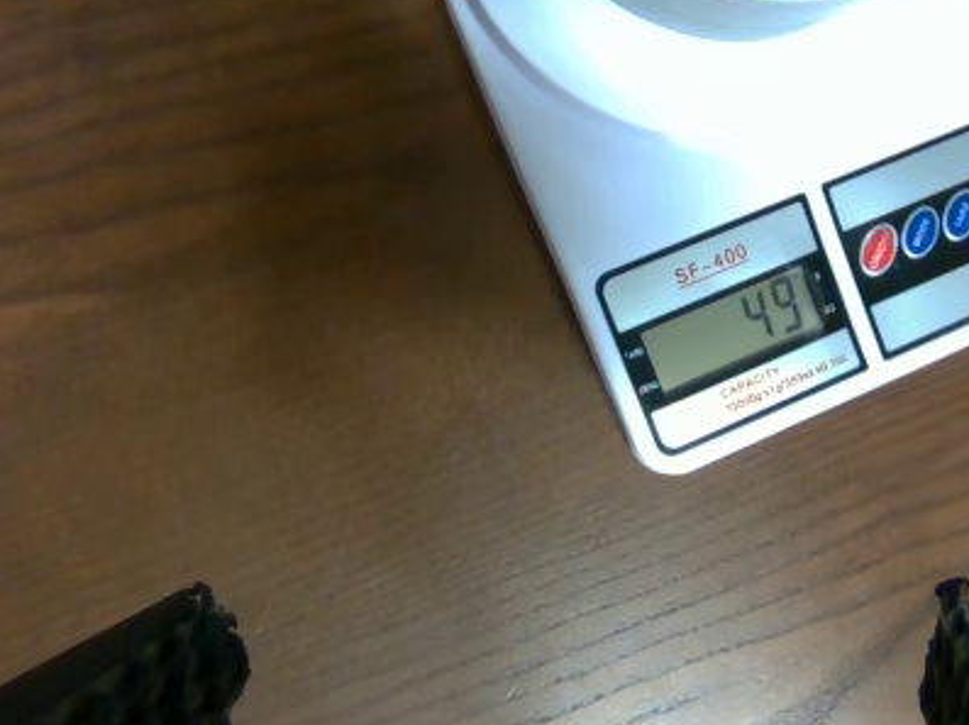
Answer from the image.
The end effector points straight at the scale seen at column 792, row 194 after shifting 0.059 metres to the right and 0.016 metres up.
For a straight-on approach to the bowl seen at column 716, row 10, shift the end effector 0.029 metres to the right and 0.066 metres up.
